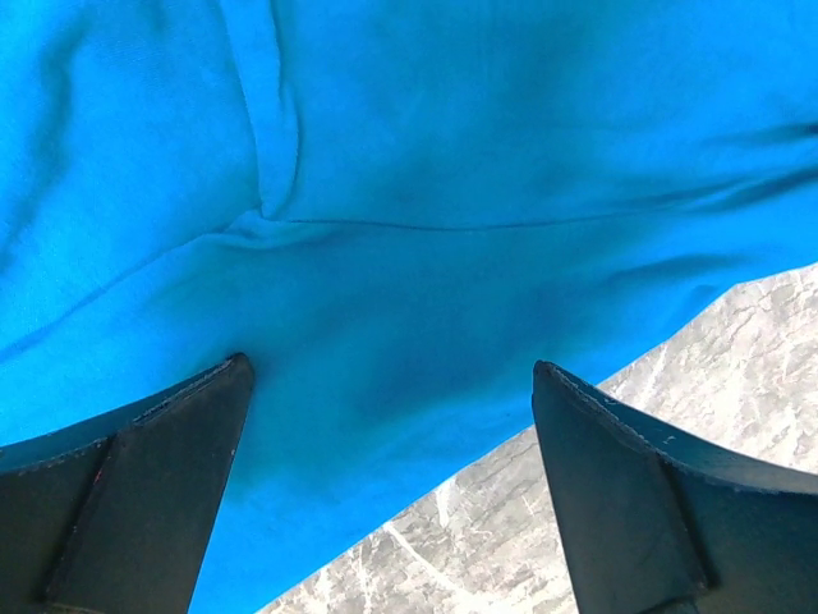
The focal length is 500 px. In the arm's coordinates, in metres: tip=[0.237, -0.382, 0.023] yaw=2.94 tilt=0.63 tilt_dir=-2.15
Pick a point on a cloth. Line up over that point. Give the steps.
Cloth: pixel (399, 201)
Spot straight below the gripper: (384, 363)
Offset right in the picture ~ 0.005 m
Offset up in the picture ~ 0.049 m
Picture right, in the arm's axes = (cos(yaw), sin(yaw)) = (cos(2.94), sin(2.94)) = (-0.980, 0.200)
Picture up, in the arm's axes = (-sin(yaw), cos(yaw)) = (-0.200, -0.980)
Move = offset right * picture right + offset up * picture up = 0.005 * (-0.980, 0.200) + 0.049 * (-0.200, -0.980) = (-0.015, -0.047) m
Goal = tip + move = (0.237, -0.382) + (-0.015, -0.047) = (0.222, -0.429) m
Distance to move = sqrt((-0.015)**2 + (-0.047)**2) = 0.049 m
Lined up before moving (within 0.02 m)? 0.049 >= 0.02, so no
